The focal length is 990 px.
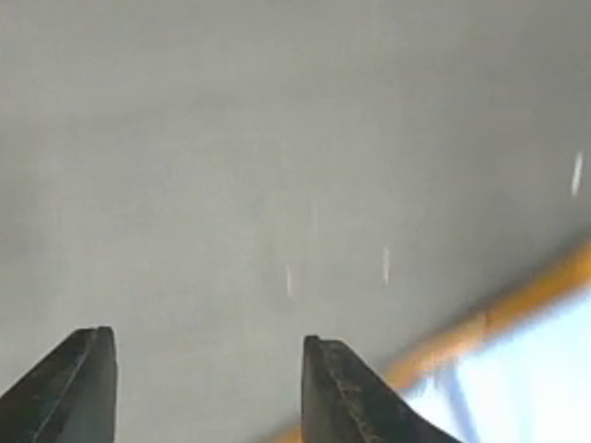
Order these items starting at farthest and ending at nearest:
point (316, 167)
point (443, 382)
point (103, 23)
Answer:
point (443, 382), point (316, 167), point (103, 23)

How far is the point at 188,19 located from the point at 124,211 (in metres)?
0.059

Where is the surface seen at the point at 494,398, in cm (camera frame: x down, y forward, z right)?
(6.0, 33.8, 6.6)

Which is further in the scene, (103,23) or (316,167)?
(316,167)

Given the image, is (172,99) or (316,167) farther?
(316,167)

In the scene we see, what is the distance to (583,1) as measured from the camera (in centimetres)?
34.8

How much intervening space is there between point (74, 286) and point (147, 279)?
0.86 inches

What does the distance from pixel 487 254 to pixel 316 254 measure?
6.5 cm

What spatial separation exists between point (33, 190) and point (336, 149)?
0.096 meters

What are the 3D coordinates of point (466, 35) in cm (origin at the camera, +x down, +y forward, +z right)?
(-6.1, 32.8, 5.5)

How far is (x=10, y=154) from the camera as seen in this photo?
268mm

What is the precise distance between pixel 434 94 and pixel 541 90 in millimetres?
43

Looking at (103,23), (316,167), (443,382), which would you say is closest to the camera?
(103,23)

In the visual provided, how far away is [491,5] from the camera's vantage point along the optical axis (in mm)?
331

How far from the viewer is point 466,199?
335 millimetres

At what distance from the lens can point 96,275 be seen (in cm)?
28.3

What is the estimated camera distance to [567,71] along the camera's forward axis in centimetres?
34.8

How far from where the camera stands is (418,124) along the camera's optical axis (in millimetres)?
324

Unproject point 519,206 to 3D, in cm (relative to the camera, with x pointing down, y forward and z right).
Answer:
(-0.5, 34.5, 7.6)

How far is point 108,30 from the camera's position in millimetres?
277

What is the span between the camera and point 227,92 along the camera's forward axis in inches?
11.58

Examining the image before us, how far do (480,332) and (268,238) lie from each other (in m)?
0.086

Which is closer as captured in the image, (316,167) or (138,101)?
(138,101)
